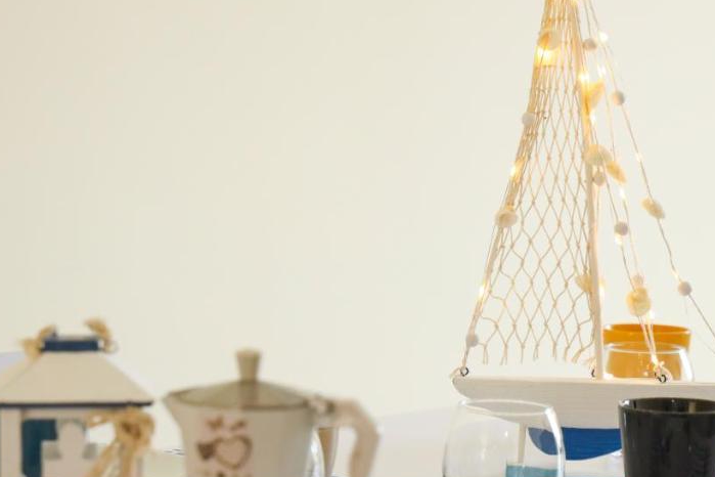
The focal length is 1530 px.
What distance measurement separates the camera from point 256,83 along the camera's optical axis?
3140 mm

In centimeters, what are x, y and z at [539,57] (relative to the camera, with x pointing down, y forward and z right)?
(-20, 172, 20)

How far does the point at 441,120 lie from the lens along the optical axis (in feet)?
11.4

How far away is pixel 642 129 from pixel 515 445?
2.82m

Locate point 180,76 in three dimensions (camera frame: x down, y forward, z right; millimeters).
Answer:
(-318, 3008, -348)

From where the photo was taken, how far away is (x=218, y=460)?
955 mm

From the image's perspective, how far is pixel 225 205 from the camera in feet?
10.2

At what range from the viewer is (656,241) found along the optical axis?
4.04m

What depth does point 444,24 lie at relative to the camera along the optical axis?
3.47 metres

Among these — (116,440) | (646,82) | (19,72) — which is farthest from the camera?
(646,82)

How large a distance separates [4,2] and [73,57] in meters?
0.17

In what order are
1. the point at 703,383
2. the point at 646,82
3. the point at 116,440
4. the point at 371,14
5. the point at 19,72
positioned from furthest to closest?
1. the point at 646,82
2. the point at 371,14
3. the point at 19,72
4. the point at 703,383
5. the point at 116,440

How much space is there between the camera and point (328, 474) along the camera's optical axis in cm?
140

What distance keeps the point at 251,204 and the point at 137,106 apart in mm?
341

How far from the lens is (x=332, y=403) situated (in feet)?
3.11

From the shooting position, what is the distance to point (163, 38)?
298 centimetres

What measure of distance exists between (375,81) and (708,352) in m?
1.47

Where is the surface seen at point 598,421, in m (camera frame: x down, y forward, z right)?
(0.18, 1.49, 0.23)

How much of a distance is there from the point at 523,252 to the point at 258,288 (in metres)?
0.90

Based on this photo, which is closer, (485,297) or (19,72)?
(485,297)

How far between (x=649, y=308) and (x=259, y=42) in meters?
1.61

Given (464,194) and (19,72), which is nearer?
(19,72)

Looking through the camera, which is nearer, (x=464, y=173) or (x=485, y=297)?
(x=485, y=297)
